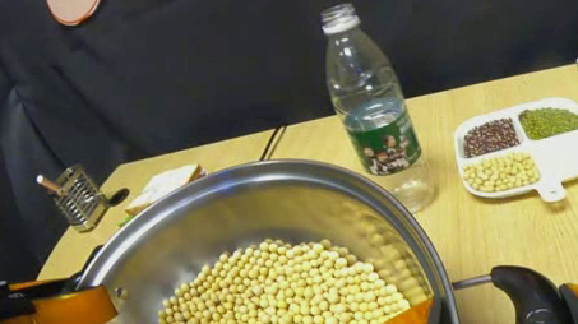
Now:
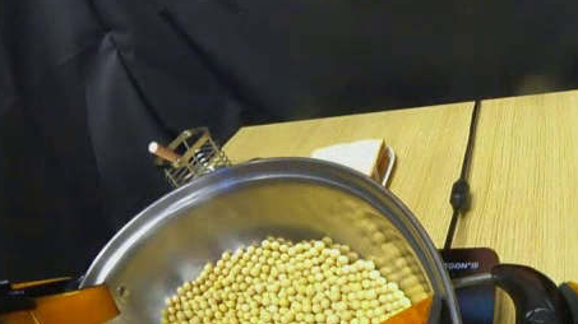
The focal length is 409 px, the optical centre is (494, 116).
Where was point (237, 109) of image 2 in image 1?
[121, 146]
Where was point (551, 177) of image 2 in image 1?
hidden
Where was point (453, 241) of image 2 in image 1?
hidden
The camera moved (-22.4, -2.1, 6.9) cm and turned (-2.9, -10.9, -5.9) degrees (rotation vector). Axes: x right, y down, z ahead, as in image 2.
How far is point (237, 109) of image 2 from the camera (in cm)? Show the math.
Match in image 1: (121, 146)
Lens distortion: too large to triangulate
Depth by eye ≈ 79.1 cm
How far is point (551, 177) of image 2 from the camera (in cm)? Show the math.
Match in image 1: hidden, so can't triangulate
Depth by eye ≈ 46.9 cm
